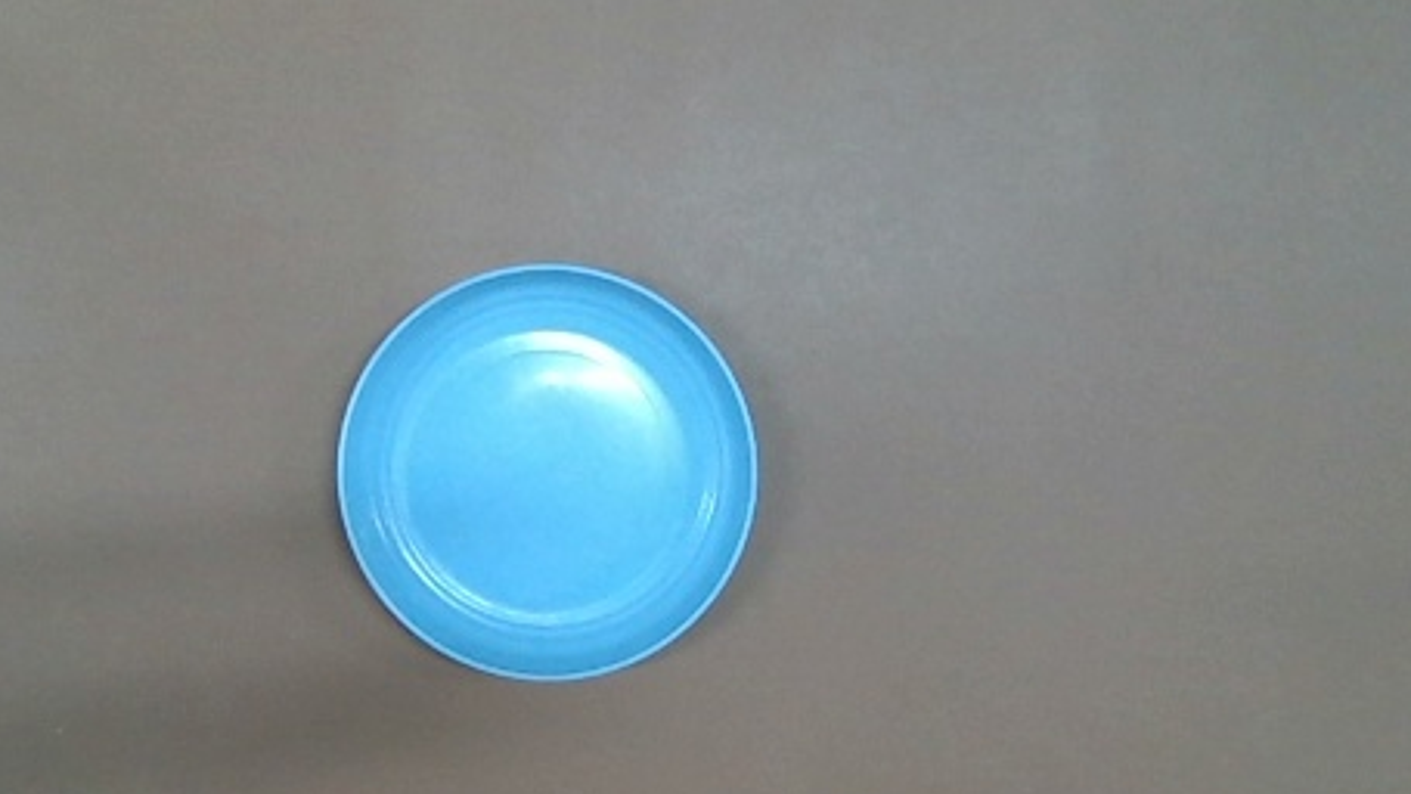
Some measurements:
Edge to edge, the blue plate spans 0.197m.
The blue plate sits 0.586m from the camera.
